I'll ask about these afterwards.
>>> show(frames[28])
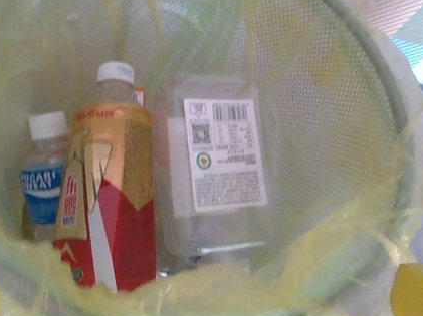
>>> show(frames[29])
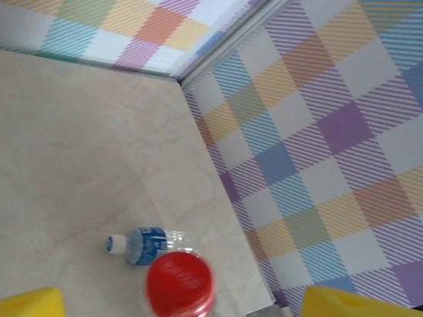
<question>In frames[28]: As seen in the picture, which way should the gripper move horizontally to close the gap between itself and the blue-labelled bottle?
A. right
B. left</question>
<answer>B. left</answer>
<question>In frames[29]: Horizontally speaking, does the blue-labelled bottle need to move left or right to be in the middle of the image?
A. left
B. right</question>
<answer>B. right</answer>
